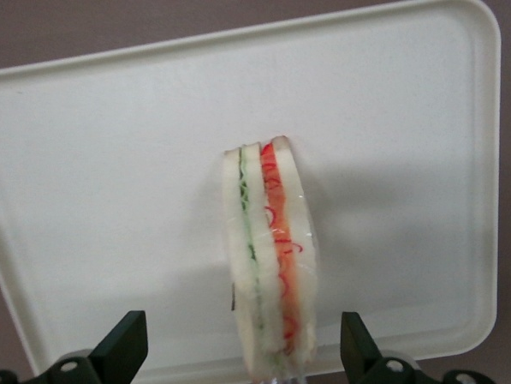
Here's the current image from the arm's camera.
what correction lines the end effector up with the sandwich? horizontal and vertical Right by 12 mm; up by 14 mm.
How much approach distance remains between the fingertips and the sandwich? 21 mm.
